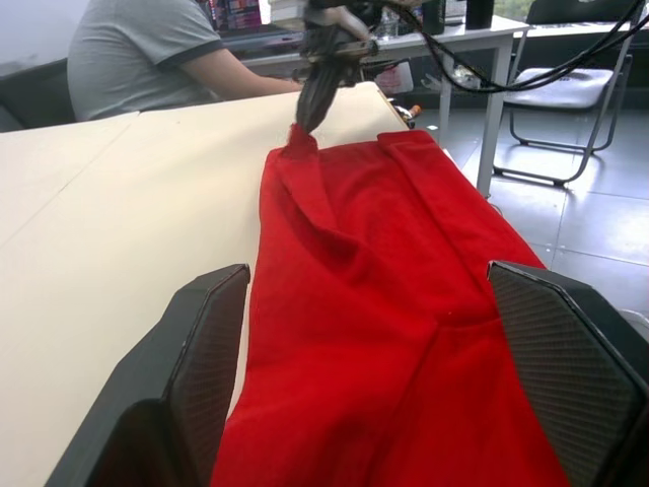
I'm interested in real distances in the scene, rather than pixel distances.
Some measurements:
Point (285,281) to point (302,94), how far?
9.4 inches
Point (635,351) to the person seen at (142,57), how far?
38.5 inches
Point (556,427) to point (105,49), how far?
39.3 inches
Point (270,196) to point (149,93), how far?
27.3 inches
